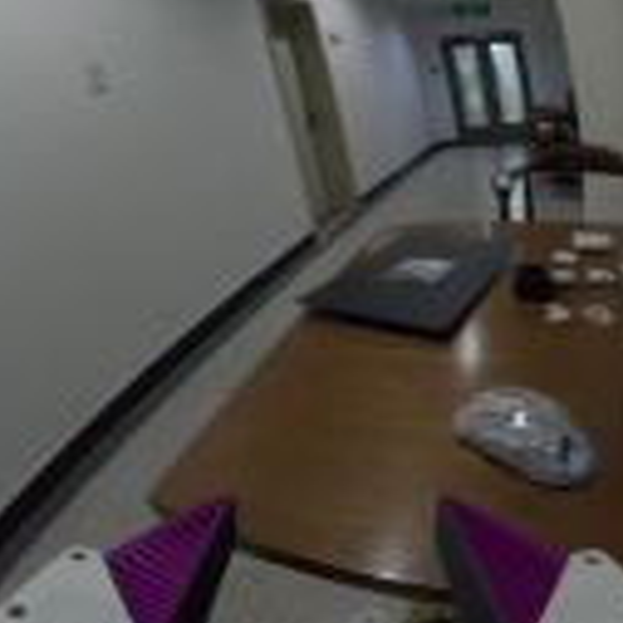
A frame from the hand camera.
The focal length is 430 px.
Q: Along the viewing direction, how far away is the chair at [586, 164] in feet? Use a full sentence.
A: The camera depth at the chair at [586, 164] is 3.8 feet.
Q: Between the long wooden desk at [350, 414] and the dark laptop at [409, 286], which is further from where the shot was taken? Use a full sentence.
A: Of the dark laptop at [409, 286] and the long wooden desk at [350, 414], the camera is farther from the dark laptop.
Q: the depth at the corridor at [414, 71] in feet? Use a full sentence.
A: The corridor at [414, 71] is at a depth of 17.9 feet.
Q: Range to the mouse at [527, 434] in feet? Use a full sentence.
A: Relative to the camera, the mouse at [527, 434] sits at a depth of 0.9 feet.
